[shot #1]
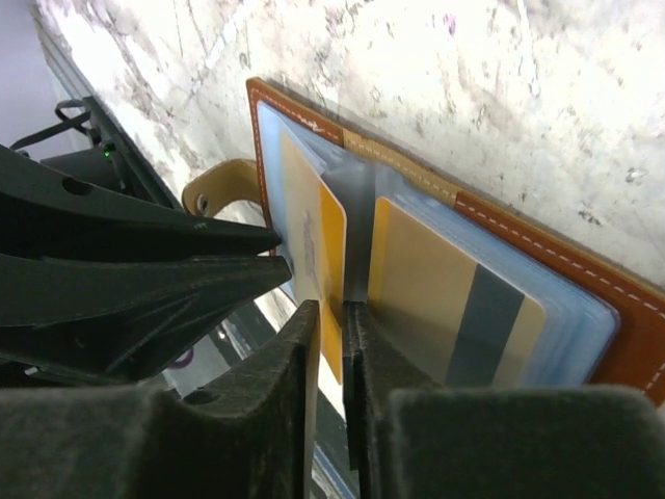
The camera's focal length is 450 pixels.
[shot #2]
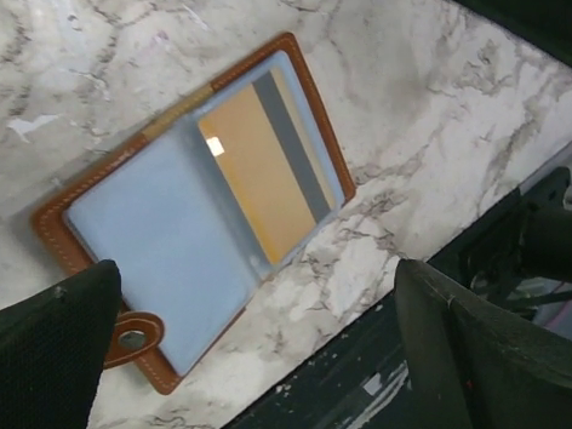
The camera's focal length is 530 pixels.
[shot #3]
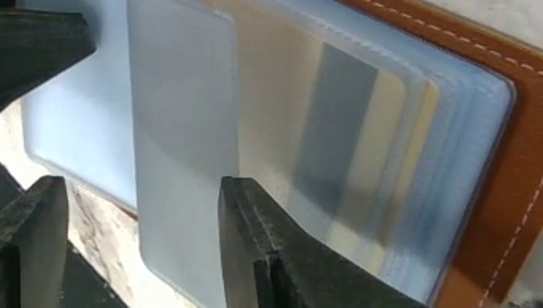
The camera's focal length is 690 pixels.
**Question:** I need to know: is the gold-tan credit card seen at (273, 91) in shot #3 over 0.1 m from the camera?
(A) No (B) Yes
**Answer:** (B)

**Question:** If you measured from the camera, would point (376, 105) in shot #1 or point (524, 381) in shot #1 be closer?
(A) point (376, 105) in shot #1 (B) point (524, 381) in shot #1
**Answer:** (B)

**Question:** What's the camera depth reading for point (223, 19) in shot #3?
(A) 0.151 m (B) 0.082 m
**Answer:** (A)

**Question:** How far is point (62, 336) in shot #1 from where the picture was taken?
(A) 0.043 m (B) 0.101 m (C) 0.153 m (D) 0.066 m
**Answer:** (C)

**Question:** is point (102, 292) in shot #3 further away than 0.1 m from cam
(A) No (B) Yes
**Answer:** (B)

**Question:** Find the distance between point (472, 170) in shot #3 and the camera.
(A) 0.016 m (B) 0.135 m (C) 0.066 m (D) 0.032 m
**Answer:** (B)

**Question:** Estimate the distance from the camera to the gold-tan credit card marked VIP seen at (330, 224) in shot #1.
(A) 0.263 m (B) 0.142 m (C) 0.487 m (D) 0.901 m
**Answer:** (B)

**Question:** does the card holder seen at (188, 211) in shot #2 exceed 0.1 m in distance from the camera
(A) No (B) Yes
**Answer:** (B)

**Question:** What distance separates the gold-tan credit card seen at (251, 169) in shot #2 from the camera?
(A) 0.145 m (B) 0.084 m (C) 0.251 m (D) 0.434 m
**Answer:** (C)

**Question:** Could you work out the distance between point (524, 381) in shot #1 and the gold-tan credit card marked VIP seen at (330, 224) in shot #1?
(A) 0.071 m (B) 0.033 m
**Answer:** (A)

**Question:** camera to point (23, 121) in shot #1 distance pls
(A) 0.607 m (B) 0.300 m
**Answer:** (A)

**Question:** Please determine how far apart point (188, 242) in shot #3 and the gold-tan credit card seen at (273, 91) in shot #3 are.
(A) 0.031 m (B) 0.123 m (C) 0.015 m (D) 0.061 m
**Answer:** (D)

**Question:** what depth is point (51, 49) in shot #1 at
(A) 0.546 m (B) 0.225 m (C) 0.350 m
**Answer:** (A)

